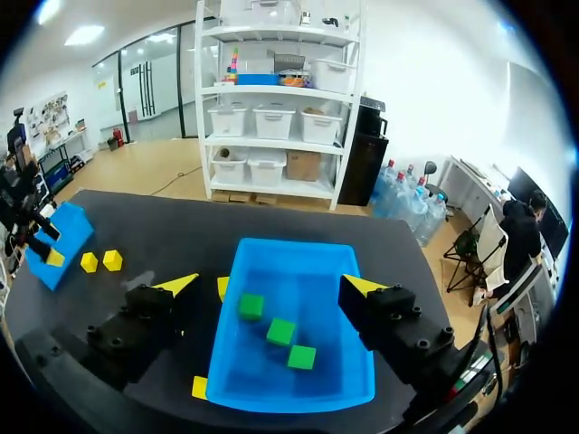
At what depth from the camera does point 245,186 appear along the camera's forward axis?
159.1 centimetres

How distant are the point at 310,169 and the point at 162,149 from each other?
249.4 centimetres

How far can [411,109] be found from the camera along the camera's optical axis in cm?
131.4

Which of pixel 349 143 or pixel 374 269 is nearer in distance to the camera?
pixel 374 269

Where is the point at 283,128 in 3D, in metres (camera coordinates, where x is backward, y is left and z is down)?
(-1.294, -0.042, -0.593)

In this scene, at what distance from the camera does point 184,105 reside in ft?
8.754

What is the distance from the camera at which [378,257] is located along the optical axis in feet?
1.136

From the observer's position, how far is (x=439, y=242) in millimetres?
1423

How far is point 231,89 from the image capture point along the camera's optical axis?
1.103 metres

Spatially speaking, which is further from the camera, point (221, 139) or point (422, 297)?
point (221, 139)

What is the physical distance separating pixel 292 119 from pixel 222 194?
912 mm

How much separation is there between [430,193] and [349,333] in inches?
67.65

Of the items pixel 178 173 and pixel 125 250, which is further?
pixel 178 173

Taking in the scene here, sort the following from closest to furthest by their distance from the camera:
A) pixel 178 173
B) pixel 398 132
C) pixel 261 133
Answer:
pixel 261 133 < pixel 398 132 < pixel 178 173

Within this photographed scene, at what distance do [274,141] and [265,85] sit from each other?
423 millimetres

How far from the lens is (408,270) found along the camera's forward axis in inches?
12.41

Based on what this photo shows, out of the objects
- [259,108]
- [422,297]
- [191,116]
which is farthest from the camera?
[191,116]

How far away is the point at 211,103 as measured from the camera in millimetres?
2527

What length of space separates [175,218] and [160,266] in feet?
0.443

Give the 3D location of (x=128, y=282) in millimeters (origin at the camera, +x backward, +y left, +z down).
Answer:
(-255, 274, 132)

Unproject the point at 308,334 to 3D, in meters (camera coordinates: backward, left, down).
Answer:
(-0.225, -0.042, 0.173)

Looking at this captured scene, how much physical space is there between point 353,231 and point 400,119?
1.676 m

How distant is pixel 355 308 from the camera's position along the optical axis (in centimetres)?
8.6
